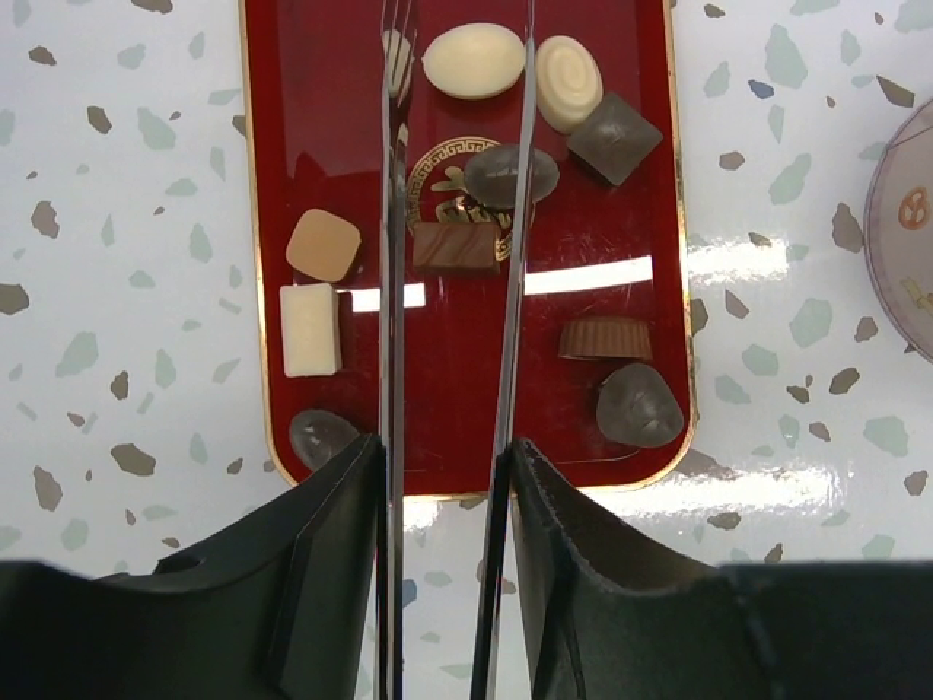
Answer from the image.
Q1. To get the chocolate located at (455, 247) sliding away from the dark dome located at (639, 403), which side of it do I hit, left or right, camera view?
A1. Right

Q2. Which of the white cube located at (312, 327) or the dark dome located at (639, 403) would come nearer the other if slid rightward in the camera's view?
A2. The white cube

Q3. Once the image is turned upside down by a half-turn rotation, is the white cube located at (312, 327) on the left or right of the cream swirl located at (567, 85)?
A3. Right

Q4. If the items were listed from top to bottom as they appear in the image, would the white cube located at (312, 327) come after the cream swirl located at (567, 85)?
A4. Yes

